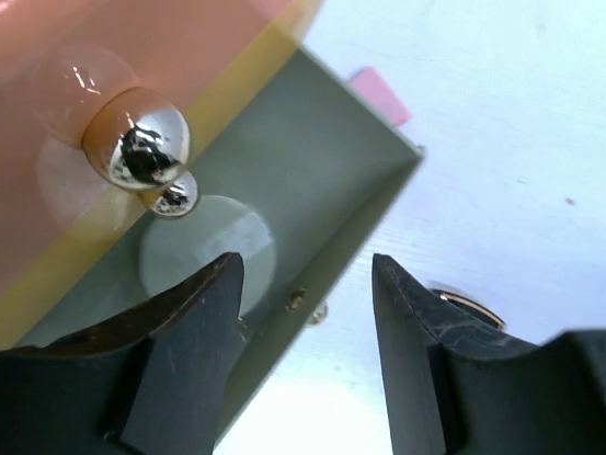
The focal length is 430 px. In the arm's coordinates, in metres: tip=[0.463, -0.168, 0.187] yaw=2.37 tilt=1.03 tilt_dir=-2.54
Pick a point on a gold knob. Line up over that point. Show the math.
Gold knob: pixel (144, 150)
Where the gripper would land: (242, 264)
Gap right in the image ≈ -0.049 m
Gap up in the image ≈ 0.025 m
Image right, in the arm's axes = (cos(yaw), sin(yaw)) = (cos(2.37), sin(2.37)) = (-0.717, 0.697)
Image up, in the arm's axes = (-sin(yaw), cos(yaw)) = (-0.697, -0.717)
Move = gap right × image right + gap up × image up = -0.049 × (-0.717, 0.697) + 0.025 × (-0.697, -0.717) = (0.018, -0.052) m
New position = tip + move = (0.463, -0.168) + (0.018, -0.052) = (0.481, -0.220) m
Length of the move = √(0.018² + (-0.052)²) = 0.055 m
Lined up before the move (within 0.02 m)? 0.055 ≥ 0.02, so no
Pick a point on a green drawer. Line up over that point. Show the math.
Green drawer: pixel (340, 183)
Where the gripper would land: (242, 264)
Gap right in the image ≈ 0.051 m
Gap up in the image ≈ 0.050 m
Image right, in the arm's axes = (cos(yaw), sin(yaw)) = (cos(2.37), sin(2.37)) = (-0.717, 0.697)
Image up, in the arm's axes = (-sin(yaw), cos(yaw)) = (-0.697, -0.717)
Move = gap right × image right + gap up × image up = 0.051 × (-0.717, 0.697) + 0.050 × (-0.697, -0.717) = (-0.071, 0.000) m
New position = tip + move = (0.463, -0.168) + (-0.071, 0.000) = (0.392, -0.168) m
Length of the move = √((-0.071)² + 0.000²) = 0.071 m
Lined up before the move (within 0.02 m)? 0.071 ≥ 0.02, so no
